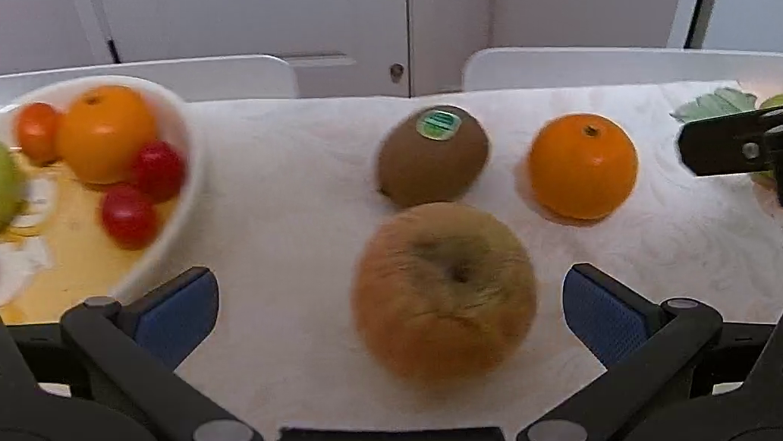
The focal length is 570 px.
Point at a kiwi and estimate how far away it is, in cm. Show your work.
Location: (433, 155)
Endpoints: (376, 164), (490, 145)
Apparent size = sqrt((490 - 376)^2 + (164 - 145)^2) = 116 px
Real size: about 5.9 cm
Depth = focal length * real size / apparent size = 570 * 5.9 / 116 = 29.0 cm
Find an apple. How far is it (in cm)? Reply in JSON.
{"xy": [444, 294], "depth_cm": 18.6}
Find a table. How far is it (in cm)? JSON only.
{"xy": [278, 150], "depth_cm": 32.2}
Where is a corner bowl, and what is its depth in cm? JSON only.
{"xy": [171, 226], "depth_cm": 23.9}
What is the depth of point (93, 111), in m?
0.274
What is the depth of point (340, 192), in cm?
29.9
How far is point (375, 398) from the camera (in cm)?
21.3
